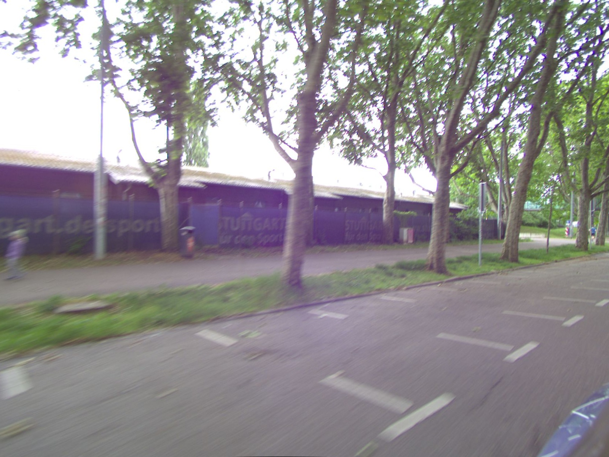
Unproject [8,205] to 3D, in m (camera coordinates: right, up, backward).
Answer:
(-9.35, 0.70, -11.37)

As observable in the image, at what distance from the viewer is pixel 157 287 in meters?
8.33

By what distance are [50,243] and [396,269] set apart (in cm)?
1194

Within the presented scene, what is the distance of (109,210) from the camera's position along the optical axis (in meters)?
13.5

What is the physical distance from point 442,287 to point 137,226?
11.1 metres

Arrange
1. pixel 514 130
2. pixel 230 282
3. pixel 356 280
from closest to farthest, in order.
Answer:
pixel 230 282
pixel 356 280
pixel 514 130

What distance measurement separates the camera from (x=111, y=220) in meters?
13.7

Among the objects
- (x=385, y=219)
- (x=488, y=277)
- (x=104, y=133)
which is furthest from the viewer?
(x=385, y=219)

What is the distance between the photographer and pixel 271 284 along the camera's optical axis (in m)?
8.93

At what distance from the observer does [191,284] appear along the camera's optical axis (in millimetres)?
8926

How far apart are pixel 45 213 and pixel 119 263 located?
3231mm

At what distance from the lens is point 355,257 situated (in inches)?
644

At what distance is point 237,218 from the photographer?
17.6 meters

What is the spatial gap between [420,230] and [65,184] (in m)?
23.2

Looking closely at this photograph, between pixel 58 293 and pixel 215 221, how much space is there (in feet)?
31.3

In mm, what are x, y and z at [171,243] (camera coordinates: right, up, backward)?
(-5021, -541, -13981)

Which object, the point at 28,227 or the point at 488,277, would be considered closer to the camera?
the point at 28,227

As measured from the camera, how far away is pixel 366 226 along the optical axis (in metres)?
24.5

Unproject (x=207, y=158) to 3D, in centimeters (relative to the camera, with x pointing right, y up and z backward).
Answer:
(-1895, 1317, -7256)

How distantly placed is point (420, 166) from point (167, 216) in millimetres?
34526

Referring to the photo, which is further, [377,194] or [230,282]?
[377,194]

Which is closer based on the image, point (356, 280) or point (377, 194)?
point (356, 280)

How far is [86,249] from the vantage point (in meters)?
13.1
